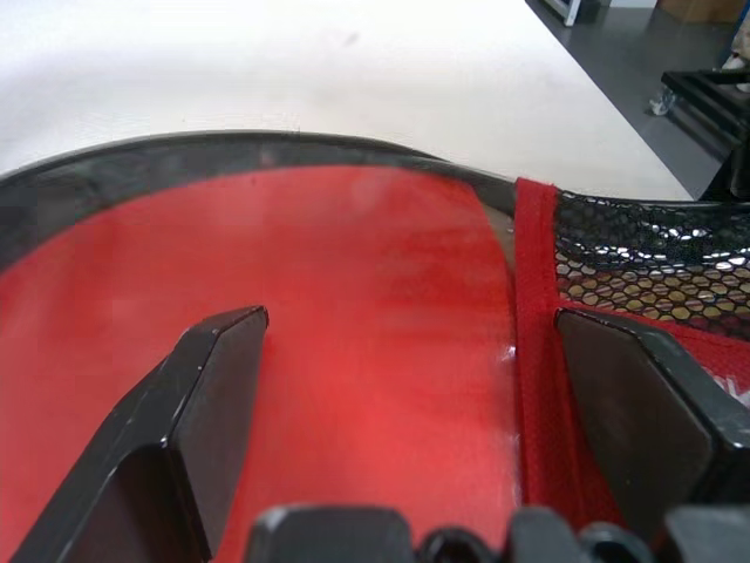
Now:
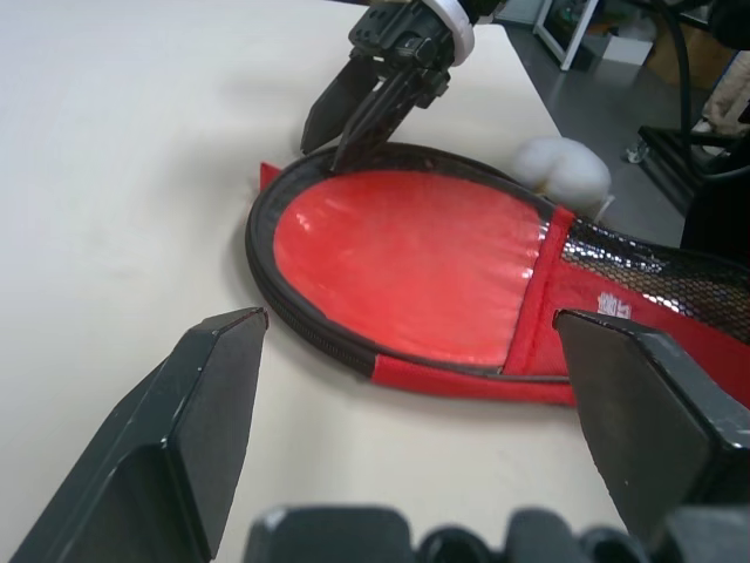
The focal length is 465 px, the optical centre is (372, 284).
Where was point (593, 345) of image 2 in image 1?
on the gripper
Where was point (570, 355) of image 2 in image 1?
on the gripper
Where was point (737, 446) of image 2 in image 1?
on the gripper
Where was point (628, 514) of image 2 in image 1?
on the gripper
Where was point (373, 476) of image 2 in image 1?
out of view
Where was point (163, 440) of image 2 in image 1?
on the gripper
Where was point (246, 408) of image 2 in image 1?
on the gripper
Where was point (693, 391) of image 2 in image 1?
on the gripper
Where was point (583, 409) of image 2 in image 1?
on the gripper
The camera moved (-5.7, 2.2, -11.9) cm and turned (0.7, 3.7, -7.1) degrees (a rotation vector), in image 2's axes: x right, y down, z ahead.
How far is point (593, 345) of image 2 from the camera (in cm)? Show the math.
Match in image 1: it moves with the camera, so can't triangulate
Depth ≈ 8.8 cm
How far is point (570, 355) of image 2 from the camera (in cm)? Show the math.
Match in image 1: it moves with the camera, so can't triangulate
Depth ≈ 9.8 cm
